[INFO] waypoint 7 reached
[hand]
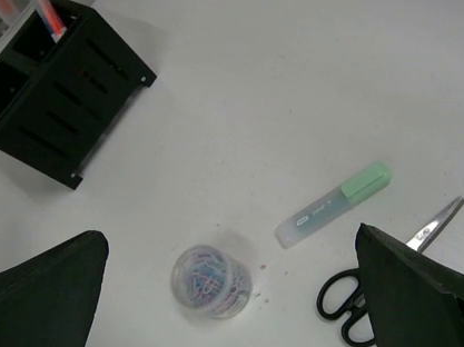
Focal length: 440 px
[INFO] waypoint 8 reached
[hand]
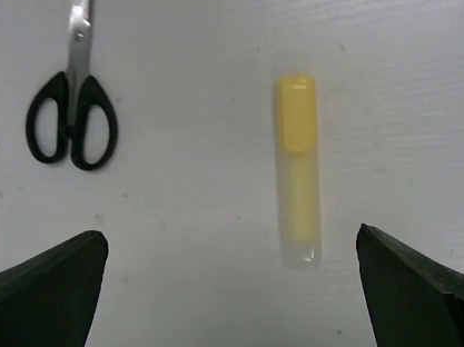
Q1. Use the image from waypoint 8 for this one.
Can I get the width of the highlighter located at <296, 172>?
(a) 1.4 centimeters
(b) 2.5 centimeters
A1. (b) 2.5 centimeters

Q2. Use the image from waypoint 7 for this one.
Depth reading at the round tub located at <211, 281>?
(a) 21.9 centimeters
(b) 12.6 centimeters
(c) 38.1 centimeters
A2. (c) 38.1 centimeters

